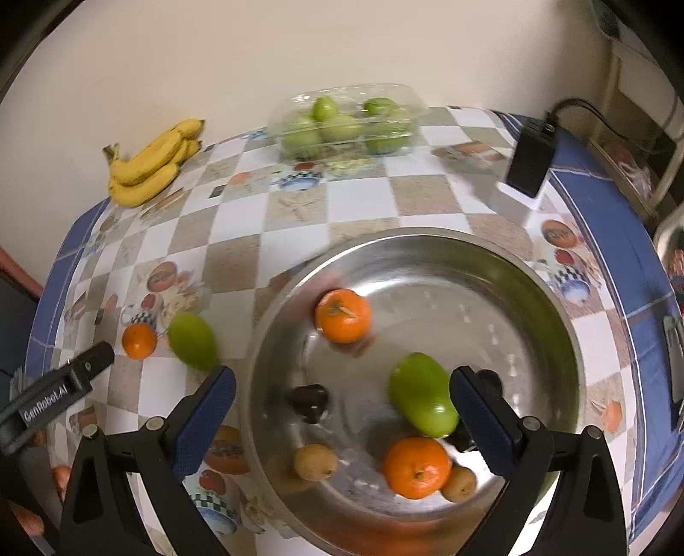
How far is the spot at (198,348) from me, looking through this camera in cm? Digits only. 17.6
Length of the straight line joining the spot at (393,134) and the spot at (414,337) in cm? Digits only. 22.1
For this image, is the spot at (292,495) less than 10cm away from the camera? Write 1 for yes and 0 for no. 0
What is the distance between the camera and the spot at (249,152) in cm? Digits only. 33.9
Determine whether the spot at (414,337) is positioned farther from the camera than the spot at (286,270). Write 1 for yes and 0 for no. 0
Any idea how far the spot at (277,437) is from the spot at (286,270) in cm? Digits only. 13.8
